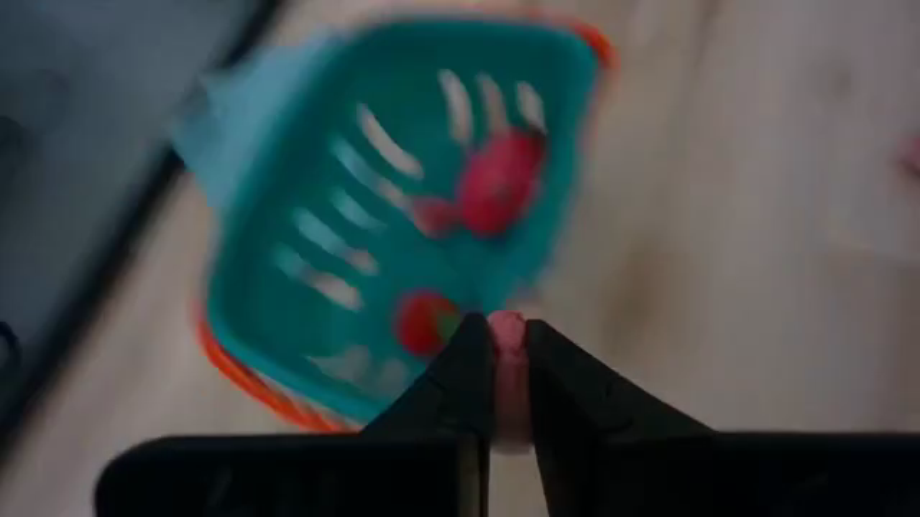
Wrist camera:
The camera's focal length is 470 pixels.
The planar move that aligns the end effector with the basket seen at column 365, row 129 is 76 millimeters to the left and 33 millimeters up.
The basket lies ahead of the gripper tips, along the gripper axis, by 225 millimeters.
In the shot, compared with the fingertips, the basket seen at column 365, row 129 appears higher.
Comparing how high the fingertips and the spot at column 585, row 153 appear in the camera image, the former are lower.
